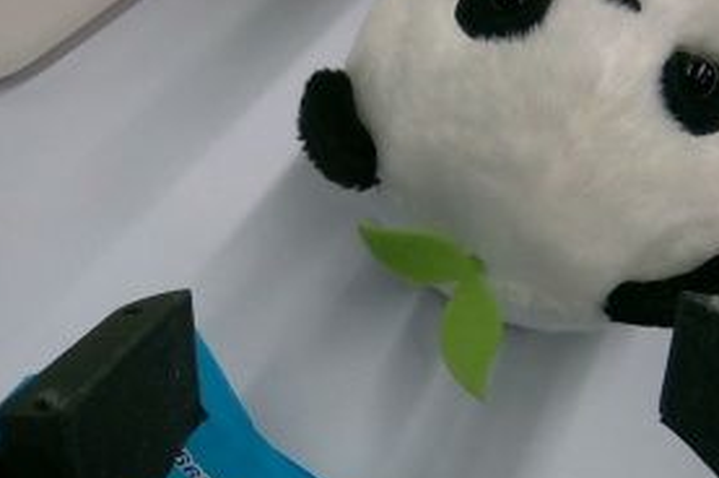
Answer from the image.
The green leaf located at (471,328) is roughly 17mm across.
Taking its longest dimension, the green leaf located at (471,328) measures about 27mm.
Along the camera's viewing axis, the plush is 128mm out.
